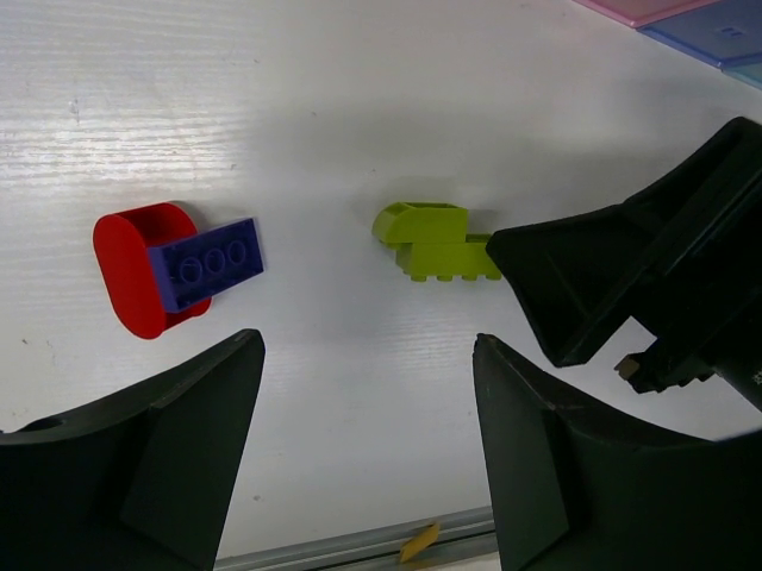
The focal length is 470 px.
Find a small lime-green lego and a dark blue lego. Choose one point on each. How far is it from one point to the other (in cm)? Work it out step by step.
Small lime-green lego: at (426, 234), depth: about 26.1 cm
Dark blue lego: at (197, 267), depth: about 22.7 cm
Offset across the image: about 11.7 cm
Depth offset = 26.1 - 22.7 = 3.4 cm
Distance = sqrt(offset across the image^2 + depth offset^2) = sqrt(11.7^2 + 3.4^2) = 12.2 cm
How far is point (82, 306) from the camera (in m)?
0.254
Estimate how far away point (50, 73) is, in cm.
22.2
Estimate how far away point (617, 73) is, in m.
0.293
